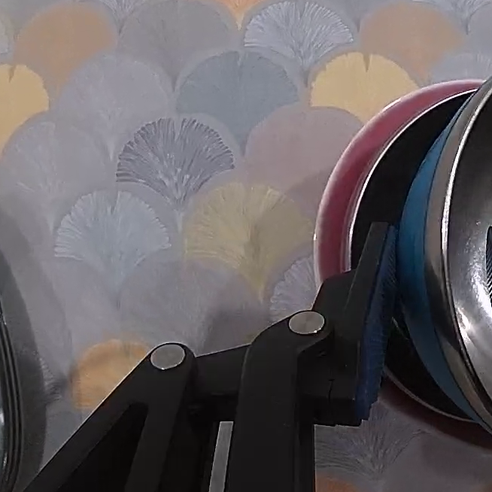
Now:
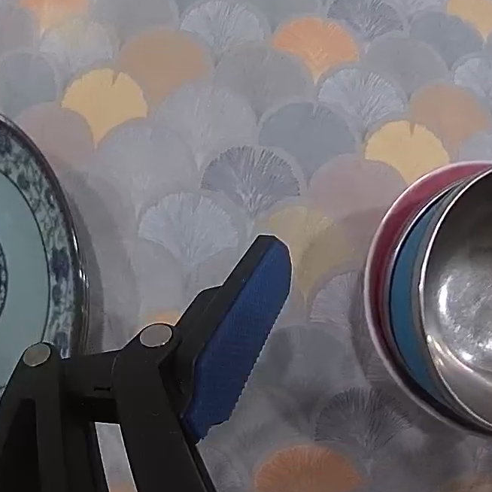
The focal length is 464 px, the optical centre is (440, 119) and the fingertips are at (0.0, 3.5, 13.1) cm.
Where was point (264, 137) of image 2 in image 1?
[183, 103]
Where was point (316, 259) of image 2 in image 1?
[266, 245]
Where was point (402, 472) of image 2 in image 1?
[422, 487]
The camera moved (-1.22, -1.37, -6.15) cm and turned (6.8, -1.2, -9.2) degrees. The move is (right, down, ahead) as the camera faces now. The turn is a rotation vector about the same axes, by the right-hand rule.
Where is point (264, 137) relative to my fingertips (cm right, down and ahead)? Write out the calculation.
Same point in image 1: (183, 103)
Lens distortion: too large to triangulate
Depth ~ 25.6 cm
Right of the camera ~ -10.3 cm
Down from the camera ~ 1.1 cm
From the fingertips = (right, down, depth) - fingertips = (-10.3, 1.1, 25.6) - (0.0, 3.5, 13.1) = (-10.3, -2.4, 12.5) cm
Between the fingers? no
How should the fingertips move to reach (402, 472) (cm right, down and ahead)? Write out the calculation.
Same point in image 1: (422, 487)
Lens distortion: significant, but it mostly cancels in the depth
Corrected for the turn = (422, 487) rotated by (-6.8, 1.2, 9.2) degrees = (361, 577)
Shift in y = 577 - 472 = 105 px
Pixels from centre = 577 - 119 = 458 px
Depth = (focal length * move down - pixels from centre * move ahead) / shift = (464 * (-1.37) - 458 * (-6.15)) / 105 = (-635.68 - (-2816.7)) / 105 = 2181.02 / 105 = 20.8 cm
Right of the camera ~ -2.2 cm
Down from the camera ~ 20.2 cm
From the fingertips = (right, down, depth) - fingertips = (-2.2, 20.2, 20.8) - (0.0, 3.5, 13.1) = (-2.2, 16.7, 7.7) cm
Between the fingers? no
